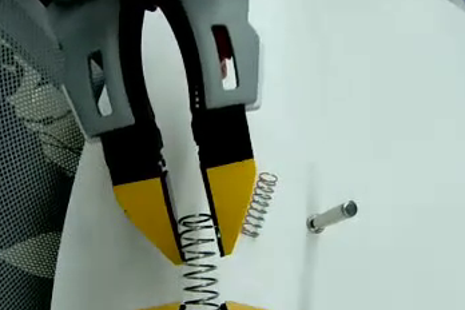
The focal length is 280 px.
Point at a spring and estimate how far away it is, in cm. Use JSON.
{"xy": [266, 187], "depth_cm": 23.0}
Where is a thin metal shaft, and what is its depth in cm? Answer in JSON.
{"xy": [349, 209], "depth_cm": 16.6}
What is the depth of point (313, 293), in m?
0.201
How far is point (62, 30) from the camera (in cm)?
9.4
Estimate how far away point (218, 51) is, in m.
0.106
